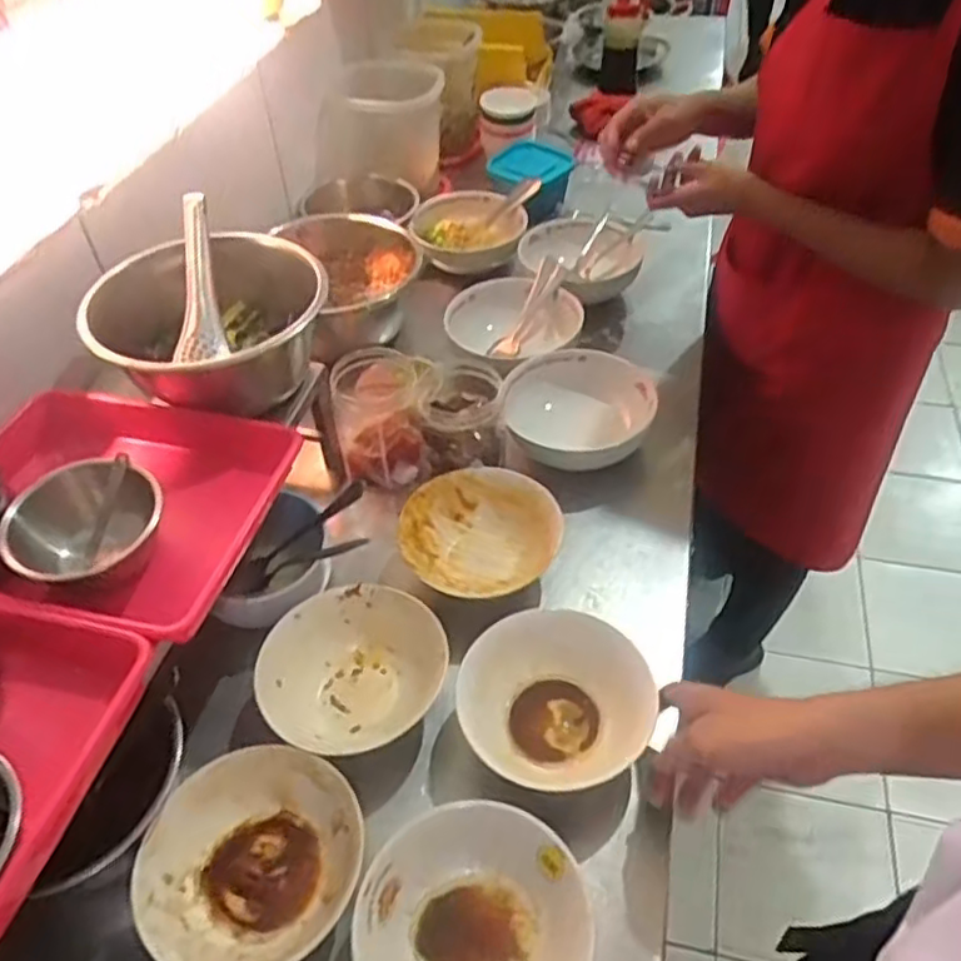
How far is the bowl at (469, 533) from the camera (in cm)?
78.7
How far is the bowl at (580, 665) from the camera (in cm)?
65.0
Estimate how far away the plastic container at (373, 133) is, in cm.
131.1
